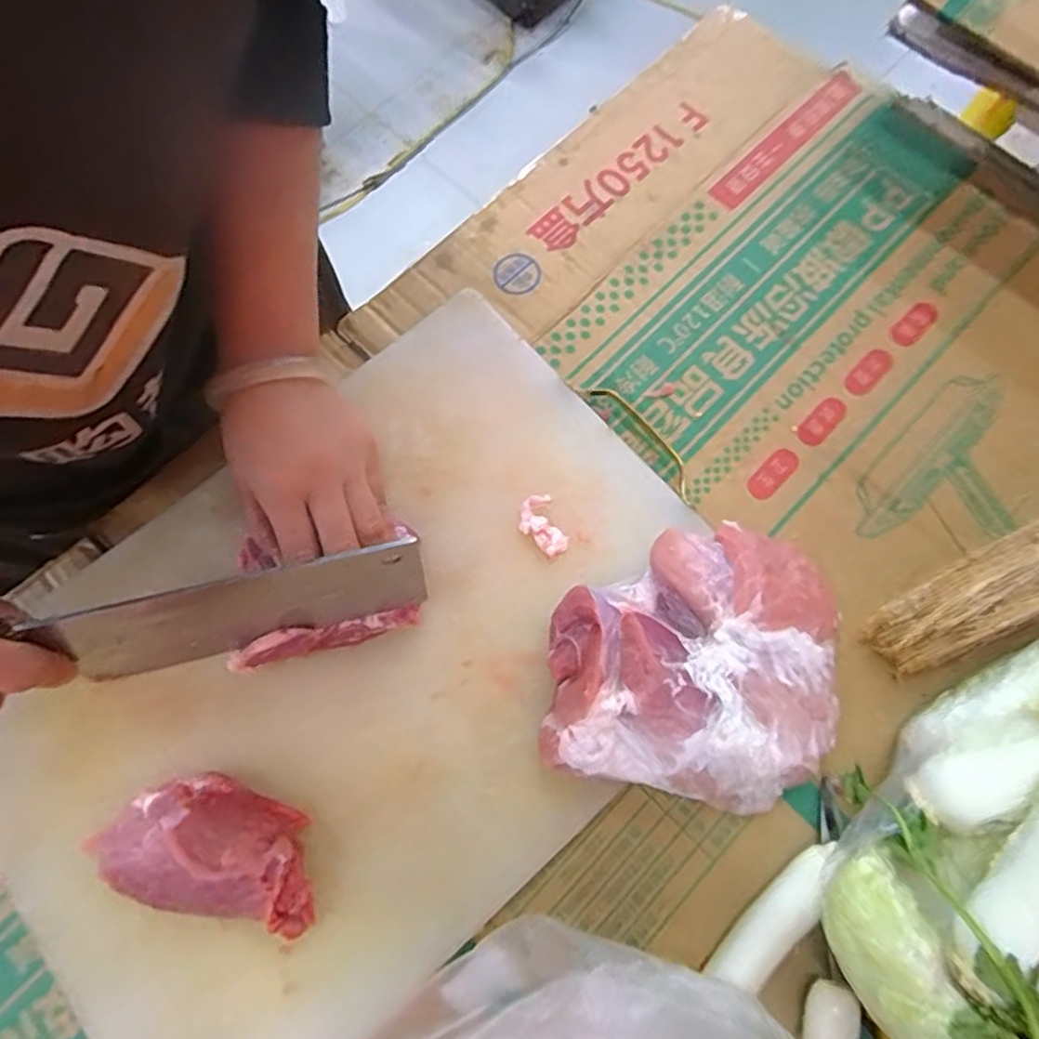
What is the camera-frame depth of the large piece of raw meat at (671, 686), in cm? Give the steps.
Opposite edges: (549, 667), (835, 667)
Real size across the view ≈ 16.1 cm
Size in the image = 835 - 549 = 286 px
Focal length ≈ 660 px
Depth = focal length × real size / size in the image = 660 × 16.1 / 286 = 37.2 cm
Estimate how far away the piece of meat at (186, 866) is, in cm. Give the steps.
Opposite edges: (86, 845), (313, 900)
Real size across the view ≈ 12.1 cm
Size in the image = √((313 - 86)² + (900 - 845)²) = 234 px
Depth = focal length × real size / size in the image = 660 × 12.1 / 234 = 34.1 cm
